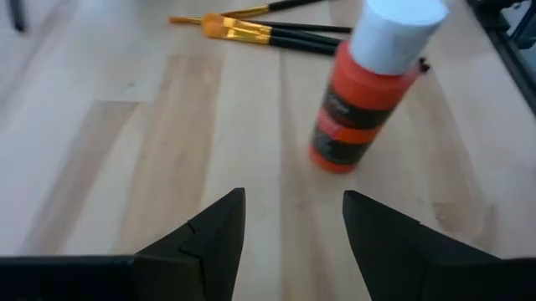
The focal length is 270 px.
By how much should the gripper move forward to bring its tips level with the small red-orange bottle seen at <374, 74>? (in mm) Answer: About 13mm along the axis.
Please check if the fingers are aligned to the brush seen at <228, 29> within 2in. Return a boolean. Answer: false
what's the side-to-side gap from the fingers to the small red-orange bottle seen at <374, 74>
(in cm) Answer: From here, 3.0cm to the right.
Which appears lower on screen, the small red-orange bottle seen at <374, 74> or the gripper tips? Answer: The gripper tips are lower in the image.
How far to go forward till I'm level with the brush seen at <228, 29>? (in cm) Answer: About 14.6cm.
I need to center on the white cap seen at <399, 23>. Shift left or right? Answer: I'm going with right.
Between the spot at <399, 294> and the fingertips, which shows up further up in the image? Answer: In the image, the fingertips appear further up.
